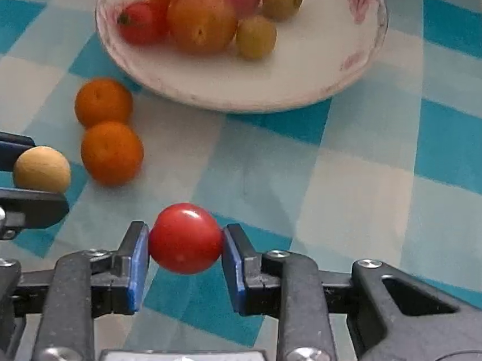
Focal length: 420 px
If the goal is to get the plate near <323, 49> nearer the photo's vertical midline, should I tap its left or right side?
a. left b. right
b.
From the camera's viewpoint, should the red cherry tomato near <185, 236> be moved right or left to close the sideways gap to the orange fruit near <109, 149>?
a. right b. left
b.
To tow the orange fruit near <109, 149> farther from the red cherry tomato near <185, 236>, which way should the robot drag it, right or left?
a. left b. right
a.
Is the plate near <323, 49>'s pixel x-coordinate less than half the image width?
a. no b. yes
a.
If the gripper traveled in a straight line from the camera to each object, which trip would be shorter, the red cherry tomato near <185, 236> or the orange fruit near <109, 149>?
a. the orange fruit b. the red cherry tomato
b.
